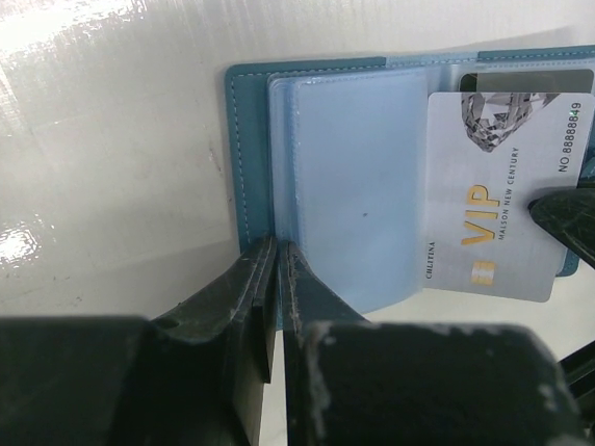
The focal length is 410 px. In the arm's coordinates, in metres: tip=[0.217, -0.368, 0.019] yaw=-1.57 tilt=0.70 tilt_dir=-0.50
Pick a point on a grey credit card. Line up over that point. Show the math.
Grey credit card: pixel (546, 81)
Going straight down, the gripper lands at: (272, 238)
Offset right in the picture ≈ 0.100 m
Offset up in the picture ≈ 0.058 m
Picture right, in the arm's axes = (cos(yaw), sin(yaw)) = (cos(-1.57), sin(-1.57)) = (0.001, -1.000)
Picture up, in the arm's axes = (-sin(yaw), cos(yaw)) = (1.000, 0.001)
Move = offset right × picture right + offset up × picture up = 0.100 × (0.001, -1.000) + 0.058 × (1.000, 0.001) = (0.058, -0.100) m
Target = tip + move = (0.217, -0.368) + (0.058, -0.100) = (0.275, -0.468) m
Distance to move = √(0.058² + (-0.100)²) = 0.116 m
Lined up already (within 0.02 m)? 0.116 ≥ 0.02, so no
